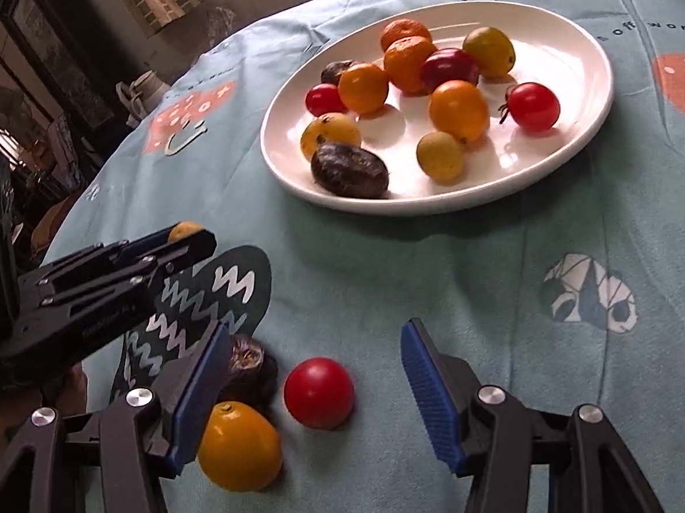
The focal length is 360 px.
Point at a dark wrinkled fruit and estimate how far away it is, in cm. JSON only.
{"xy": [346, 170], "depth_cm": 17.9}
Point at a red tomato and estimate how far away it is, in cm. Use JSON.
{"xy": [317, 387], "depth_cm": 13.2}
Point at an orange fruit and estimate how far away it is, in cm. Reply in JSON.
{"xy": [459, 112], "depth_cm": 17.8}
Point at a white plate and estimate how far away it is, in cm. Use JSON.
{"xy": [556, 54], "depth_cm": 19.2}
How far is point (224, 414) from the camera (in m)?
0.13
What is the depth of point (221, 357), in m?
0.11
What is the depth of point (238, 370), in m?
0.16
